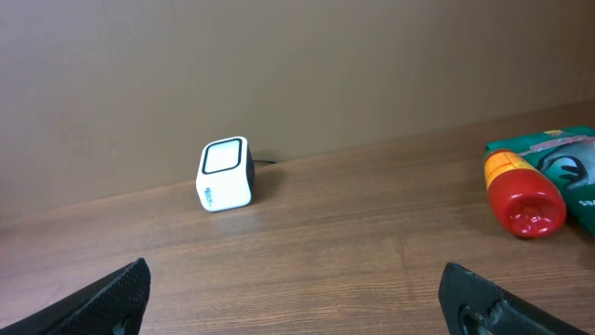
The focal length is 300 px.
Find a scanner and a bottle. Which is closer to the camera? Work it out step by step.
Scanner: pixel (225, 174), depth: about 50.2 cm
Bottle: pixel (521, 190), depth: about 30.0 cm
Compare the depths: 30.0 < 50.2
Closer to the camera: bottle
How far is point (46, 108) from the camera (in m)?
0.613
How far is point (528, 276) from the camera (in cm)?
27.7
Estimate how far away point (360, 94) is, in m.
0.579
